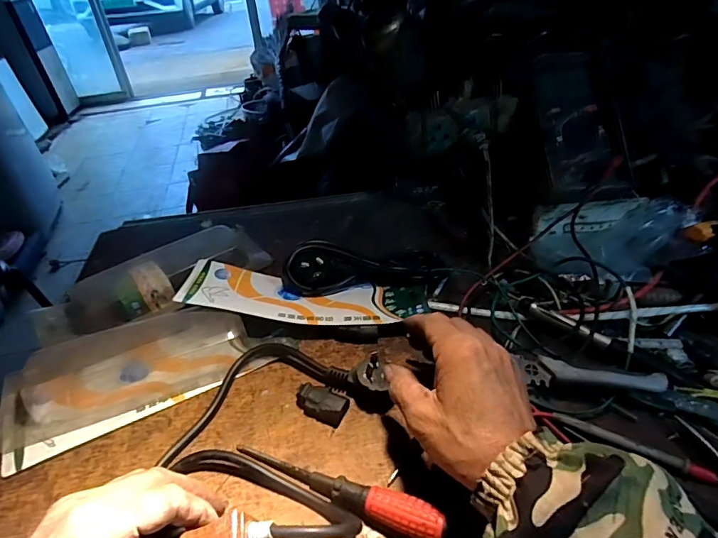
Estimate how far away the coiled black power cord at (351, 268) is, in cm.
52.0
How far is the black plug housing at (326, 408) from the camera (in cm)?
39.0
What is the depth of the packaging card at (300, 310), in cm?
47.6
